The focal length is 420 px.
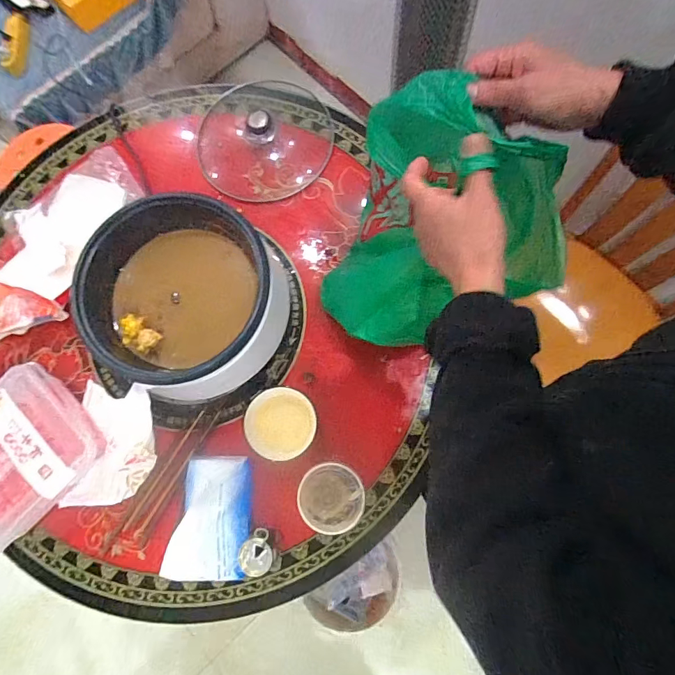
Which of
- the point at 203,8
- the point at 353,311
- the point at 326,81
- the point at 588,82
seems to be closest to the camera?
the point at 588,82

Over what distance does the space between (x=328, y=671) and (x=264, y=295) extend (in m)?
1.094

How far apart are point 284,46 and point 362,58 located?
34.4cm

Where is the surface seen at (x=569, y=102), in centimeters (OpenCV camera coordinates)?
(20.4, -20.7, 36.9)

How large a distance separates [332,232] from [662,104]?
476 mm

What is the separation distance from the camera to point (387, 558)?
1.004 meters

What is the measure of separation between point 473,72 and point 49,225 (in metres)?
0.707

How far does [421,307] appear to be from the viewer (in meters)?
0.496

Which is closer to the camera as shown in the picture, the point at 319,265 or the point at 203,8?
the point at 319,265

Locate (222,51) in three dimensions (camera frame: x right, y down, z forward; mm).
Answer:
(-383, -948, 1392)

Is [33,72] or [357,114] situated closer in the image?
[33,72]

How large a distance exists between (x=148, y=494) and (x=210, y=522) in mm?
133

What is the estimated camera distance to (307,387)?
67.8 centimetres

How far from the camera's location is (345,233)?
2.441 feet

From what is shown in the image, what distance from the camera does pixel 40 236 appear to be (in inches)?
28.21

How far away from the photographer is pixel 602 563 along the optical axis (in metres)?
0.250

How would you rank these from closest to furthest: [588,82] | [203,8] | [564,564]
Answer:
[564,564], [588,82], [203,8]

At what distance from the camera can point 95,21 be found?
1145mm

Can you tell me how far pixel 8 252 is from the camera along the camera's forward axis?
0.727 m

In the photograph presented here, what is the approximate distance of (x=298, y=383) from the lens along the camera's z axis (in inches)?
26.70

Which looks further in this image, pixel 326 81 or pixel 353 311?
pixel 326 81

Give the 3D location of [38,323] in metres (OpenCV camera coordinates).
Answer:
(-0.507, -0.024, 0.710)

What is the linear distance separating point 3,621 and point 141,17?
5.674 feet
